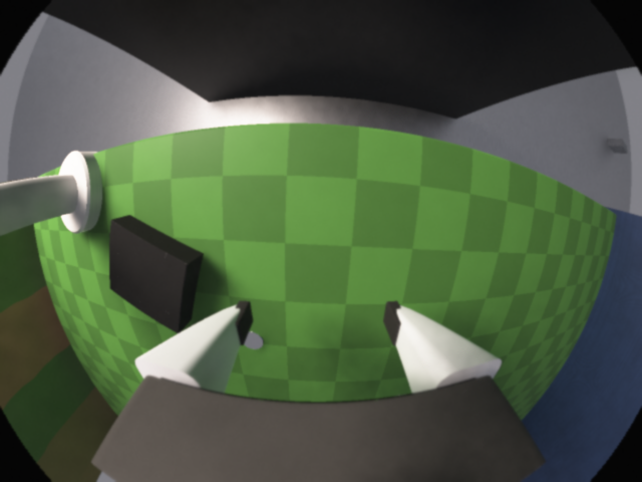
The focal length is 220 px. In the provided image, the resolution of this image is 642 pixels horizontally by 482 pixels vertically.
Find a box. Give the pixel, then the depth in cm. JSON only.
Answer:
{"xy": [153, 271], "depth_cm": 13.9}

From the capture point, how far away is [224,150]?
0.14 metres

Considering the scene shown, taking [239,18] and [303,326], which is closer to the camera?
[303,326]

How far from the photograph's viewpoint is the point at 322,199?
0.15 meters

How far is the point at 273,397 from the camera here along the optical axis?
0.678ft

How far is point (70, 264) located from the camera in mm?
168

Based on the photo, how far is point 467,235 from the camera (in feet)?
0.53

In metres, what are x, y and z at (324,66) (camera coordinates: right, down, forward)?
(0.011, -0.526, 0.537)

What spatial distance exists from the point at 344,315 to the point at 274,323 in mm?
60

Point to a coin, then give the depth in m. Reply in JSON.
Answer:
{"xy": [254, 340], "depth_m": 0.182}

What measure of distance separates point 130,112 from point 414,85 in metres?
1.37

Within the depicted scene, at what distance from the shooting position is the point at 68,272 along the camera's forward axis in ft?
0.56

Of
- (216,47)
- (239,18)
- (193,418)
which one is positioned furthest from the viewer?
(216,47)

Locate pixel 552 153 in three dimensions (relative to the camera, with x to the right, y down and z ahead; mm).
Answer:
(1490, -566, 807)

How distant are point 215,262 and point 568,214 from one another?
396 mm

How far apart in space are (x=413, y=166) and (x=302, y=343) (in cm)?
17.2

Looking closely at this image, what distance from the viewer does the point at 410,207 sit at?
0.15 meters

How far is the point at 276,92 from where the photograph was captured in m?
0.75

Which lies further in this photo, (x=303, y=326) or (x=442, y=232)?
(x=303, y=326)
